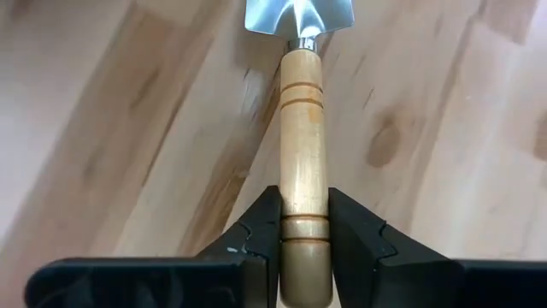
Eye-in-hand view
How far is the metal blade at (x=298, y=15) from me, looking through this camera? 12 cm
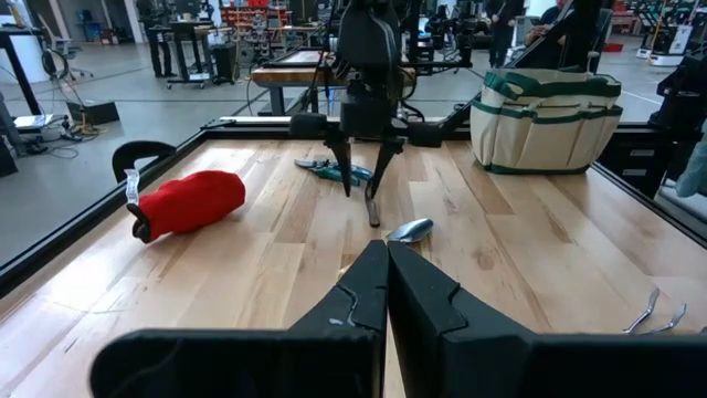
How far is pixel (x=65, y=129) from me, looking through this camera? 329 cm
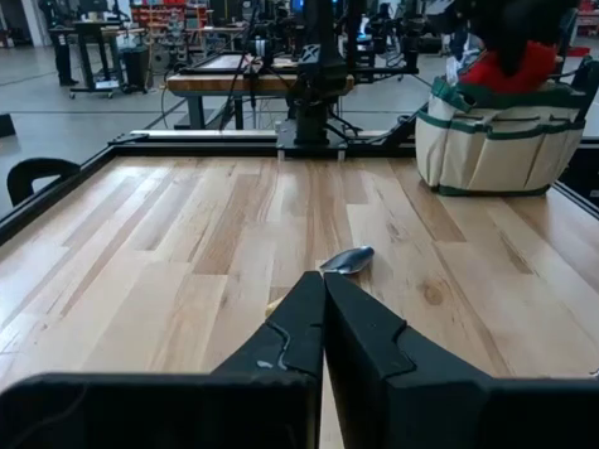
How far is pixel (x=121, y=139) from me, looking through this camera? 79 cm
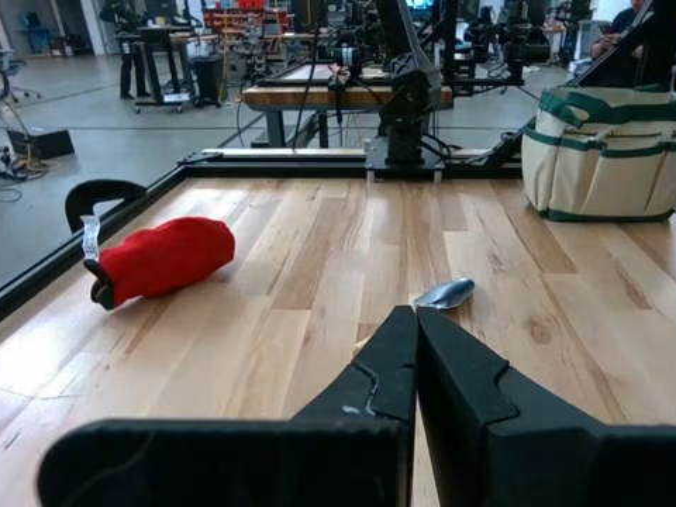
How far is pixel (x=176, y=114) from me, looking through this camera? 439 cm
